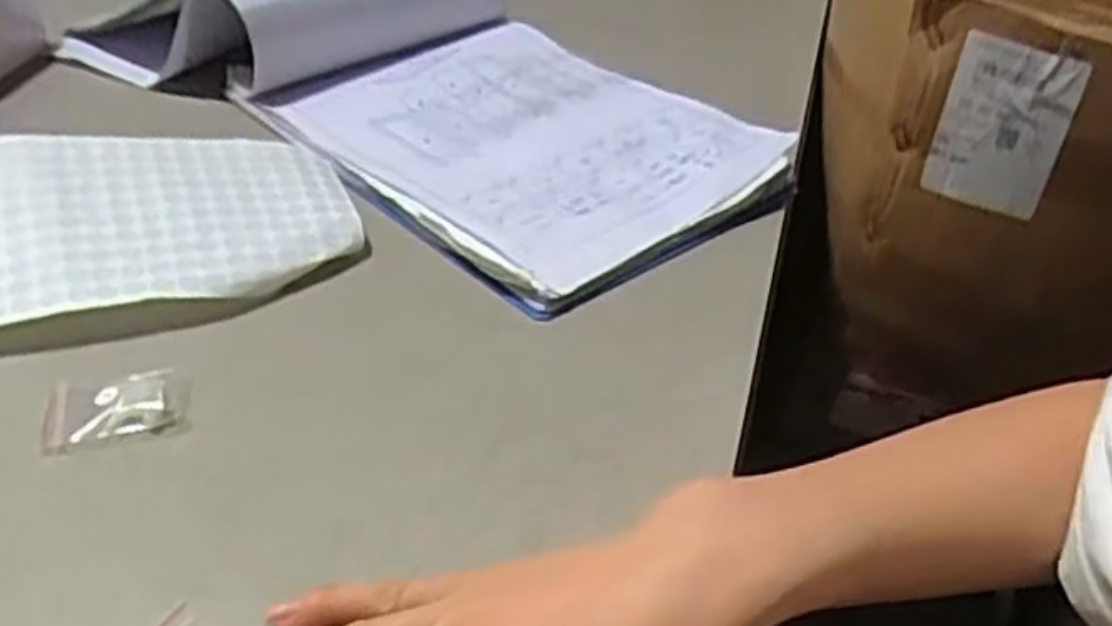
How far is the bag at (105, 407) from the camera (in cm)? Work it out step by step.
Endpoints: (42, 423), (188, 401)
Real size ≈ 6.3 cm
Apparent size = sqrt((188 - 42)^2 + (423 - 401)^2) = 148 px
Focal length ≈ 1060 px
Distance = focal length * real size / apparent size = 1060 * 6.3 / 148 = 45.1 cm
